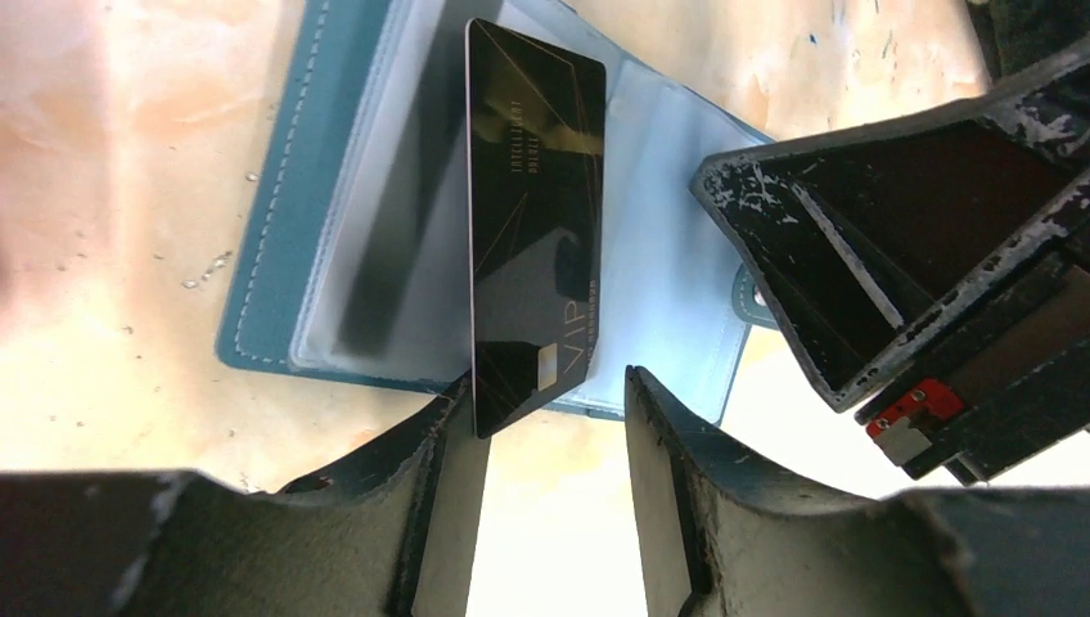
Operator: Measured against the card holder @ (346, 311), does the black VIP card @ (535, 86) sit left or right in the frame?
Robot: right
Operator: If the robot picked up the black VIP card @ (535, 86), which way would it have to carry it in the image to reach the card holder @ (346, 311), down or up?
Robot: down
